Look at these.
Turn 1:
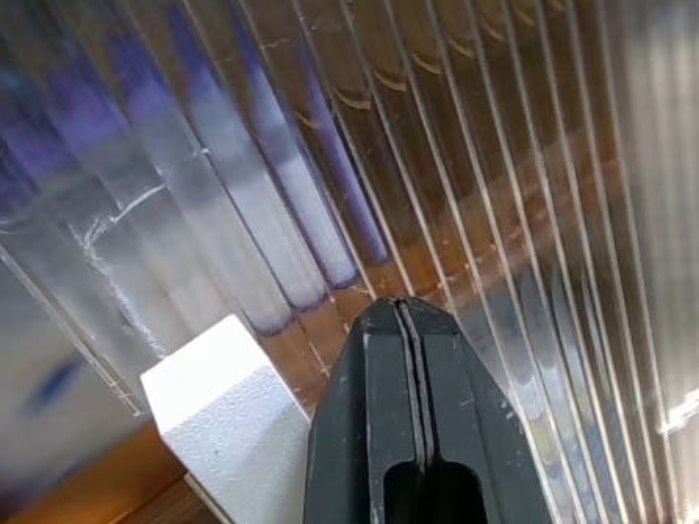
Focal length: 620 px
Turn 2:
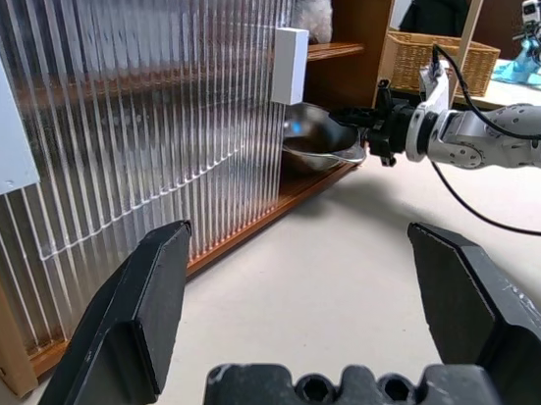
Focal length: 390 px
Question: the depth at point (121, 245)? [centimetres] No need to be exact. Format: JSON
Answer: {"estimate_cm": 25}

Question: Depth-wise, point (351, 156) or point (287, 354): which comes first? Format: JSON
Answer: {"estimate": "point (287, 354)"}

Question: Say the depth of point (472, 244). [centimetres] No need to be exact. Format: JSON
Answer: {"estimate_cm": 9}

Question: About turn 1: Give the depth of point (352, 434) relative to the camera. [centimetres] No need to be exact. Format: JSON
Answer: {"estimate_cm": 7}

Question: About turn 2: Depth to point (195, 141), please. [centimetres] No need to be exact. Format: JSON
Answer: {"estimate_cm": 28}

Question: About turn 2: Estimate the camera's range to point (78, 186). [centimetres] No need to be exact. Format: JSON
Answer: {"estimate_cm": 22}

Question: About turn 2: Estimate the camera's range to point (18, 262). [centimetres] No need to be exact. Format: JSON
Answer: {"estimate_cm": 20}

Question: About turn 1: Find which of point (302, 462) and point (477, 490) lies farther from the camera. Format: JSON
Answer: {"estimate": "point (302, 462)"}

